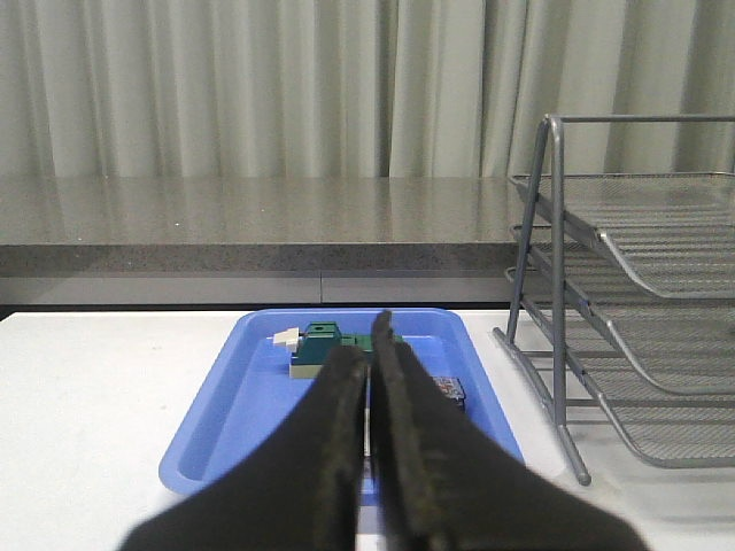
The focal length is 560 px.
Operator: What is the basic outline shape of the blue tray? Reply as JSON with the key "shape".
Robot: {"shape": "rounded rectangle"}
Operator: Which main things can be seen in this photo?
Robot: Blue tray, small objects, metal rack, white table, curtain, dark gripper
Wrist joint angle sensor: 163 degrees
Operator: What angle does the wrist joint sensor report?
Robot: The wrist joint sensor reports 163 degrees.
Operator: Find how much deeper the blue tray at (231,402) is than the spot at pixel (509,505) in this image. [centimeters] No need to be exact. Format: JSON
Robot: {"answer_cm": 47}
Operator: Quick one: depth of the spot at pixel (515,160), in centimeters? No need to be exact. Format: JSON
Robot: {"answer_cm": 133}
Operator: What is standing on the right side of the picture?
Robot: It is a grey metal rack with tilted mesh shelves.
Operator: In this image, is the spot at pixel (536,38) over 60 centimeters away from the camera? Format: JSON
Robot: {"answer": true}
